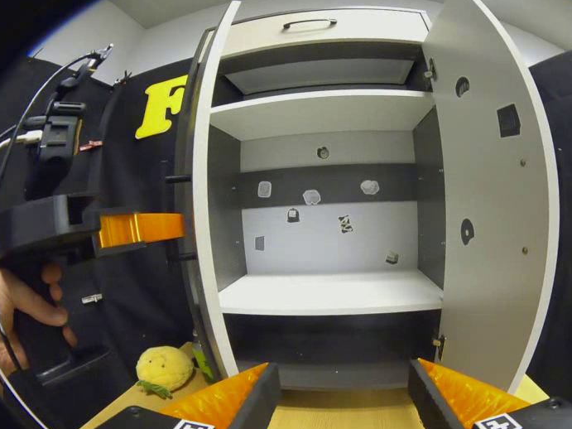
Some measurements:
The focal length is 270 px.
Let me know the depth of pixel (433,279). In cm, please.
51.9 cm
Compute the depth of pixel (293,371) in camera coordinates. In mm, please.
502 mm
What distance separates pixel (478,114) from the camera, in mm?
255 mm
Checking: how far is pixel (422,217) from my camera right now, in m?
0.611 m
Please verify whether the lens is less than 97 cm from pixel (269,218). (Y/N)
Y
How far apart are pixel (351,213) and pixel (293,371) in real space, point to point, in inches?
18.9 in
